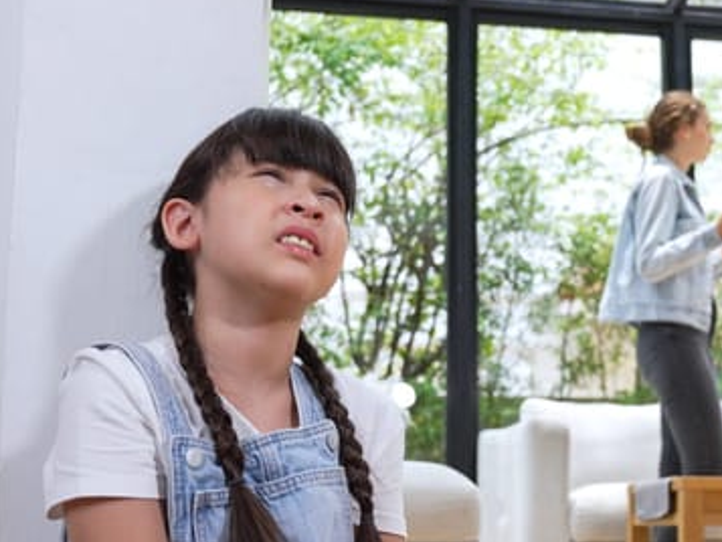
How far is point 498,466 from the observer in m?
4.19

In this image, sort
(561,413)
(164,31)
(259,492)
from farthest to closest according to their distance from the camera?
(561,413)
(164,31)
(259,492)

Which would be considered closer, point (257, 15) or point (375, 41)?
point (257, 15)

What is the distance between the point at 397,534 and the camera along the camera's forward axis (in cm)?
123

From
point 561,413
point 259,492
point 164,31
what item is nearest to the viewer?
point 259,492

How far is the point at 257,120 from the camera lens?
1.21 metres

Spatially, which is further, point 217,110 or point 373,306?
point 373,306

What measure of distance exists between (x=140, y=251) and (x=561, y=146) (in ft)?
12.6

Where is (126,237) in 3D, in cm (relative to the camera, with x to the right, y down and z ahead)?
(-24, -3, 129)

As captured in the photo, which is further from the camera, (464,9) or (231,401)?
(464,9)

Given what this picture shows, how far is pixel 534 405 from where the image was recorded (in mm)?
4374

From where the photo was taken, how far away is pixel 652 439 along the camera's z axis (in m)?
4.34

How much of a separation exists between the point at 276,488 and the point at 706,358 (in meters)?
2.33

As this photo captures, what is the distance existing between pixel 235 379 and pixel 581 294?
3.80 metres

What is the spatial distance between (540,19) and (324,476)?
4136 millimetres

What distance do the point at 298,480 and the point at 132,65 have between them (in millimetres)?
486

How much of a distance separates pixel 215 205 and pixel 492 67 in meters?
3.90

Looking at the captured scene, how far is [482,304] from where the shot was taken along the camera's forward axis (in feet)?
15.7

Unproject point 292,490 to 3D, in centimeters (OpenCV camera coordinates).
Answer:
(-6, 19, 110)

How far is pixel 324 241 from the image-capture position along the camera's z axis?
46.6 inches

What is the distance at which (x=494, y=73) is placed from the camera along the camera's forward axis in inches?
195

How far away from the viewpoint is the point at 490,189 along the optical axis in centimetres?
486

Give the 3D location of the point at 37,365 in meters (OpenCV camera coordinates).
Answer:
(-0.32, 0.09, 1.26)
